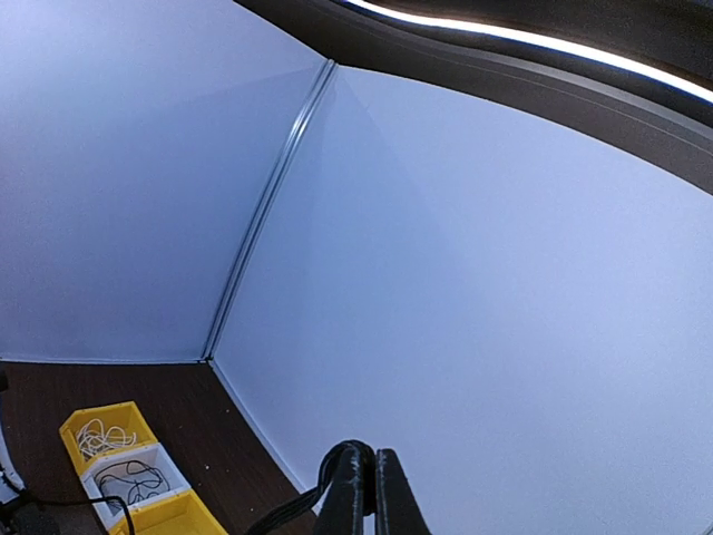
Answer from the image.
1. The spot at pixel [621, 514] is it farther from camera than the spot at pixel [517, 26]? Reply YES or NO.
NO
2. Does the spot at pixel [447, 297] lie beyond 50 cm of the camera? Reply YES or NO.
YES
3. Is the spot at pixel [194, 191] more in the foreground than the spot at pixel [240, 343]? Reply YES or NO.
YES
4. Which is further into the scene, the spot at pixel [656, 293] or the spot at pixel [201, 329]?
The spot at pixel [201, 329]
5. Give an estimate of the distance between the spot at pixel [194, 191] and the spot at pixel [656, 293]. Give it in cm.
95.6 cm
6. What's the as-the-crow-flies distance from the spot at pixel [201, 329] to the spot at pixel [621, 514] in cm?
112.2 cm
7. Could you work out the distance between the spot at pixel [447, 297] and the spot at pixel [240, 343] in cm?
63.8 cm
